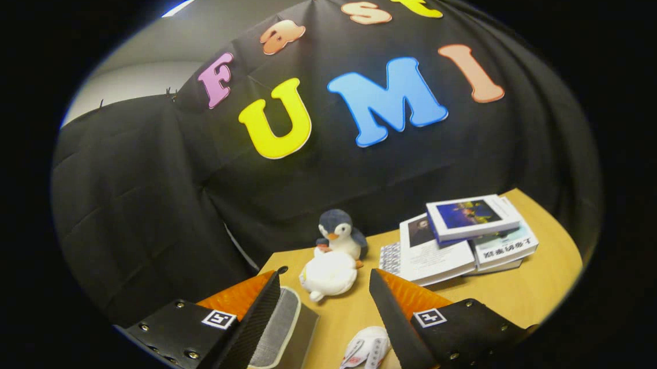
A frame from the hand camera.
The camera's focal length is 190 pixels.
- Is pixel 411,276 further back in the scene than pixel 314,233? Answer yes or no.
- No
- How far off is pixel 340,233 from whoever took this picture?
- 52.4cm
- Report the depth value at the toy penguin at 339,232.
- 52.2cm
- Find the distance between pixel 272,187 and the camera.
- 83.0cm
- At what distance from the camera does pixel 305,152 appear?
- 72.0cm
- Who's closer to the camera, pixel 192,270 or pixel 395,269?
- Pixel 395,269
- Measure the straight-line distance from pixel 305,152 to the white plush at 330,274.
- 50.6cm
